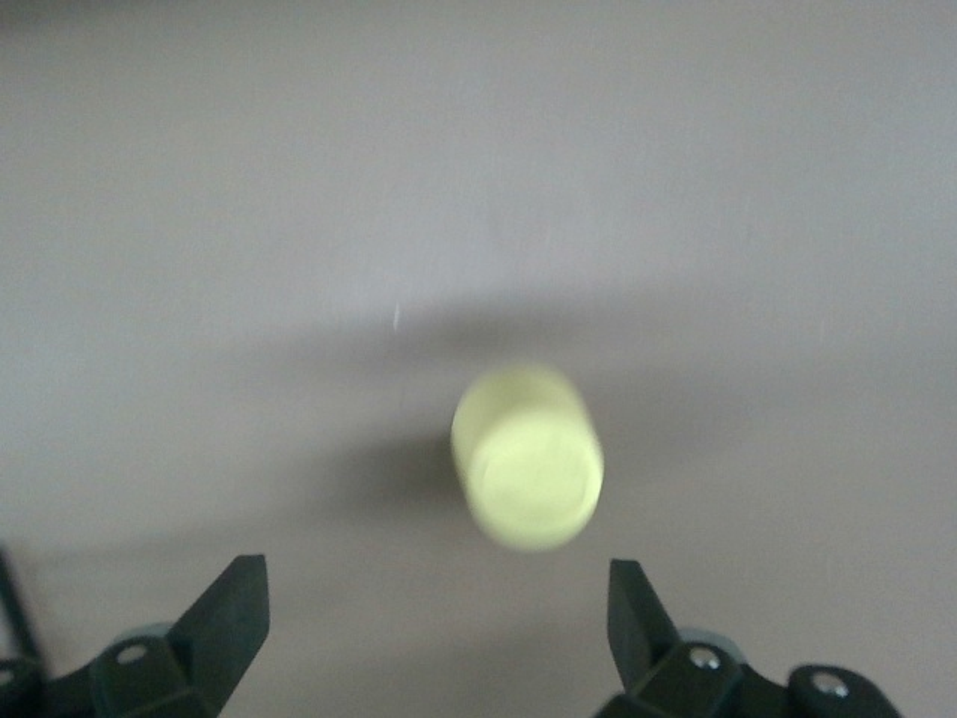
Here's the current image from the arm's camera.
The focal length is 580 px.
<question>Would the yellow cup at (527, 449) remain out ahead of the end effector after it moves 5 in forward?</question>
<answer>nope</answer>
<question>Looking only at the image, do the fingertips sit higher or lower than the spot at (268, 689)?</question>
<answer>higher</answer>
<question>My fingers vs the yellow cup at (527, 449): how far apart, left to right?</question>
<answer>right: 3.0 cm</answer>
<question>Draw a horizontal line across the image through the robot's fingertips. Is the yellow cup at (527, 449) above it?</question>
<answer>yep</answer>
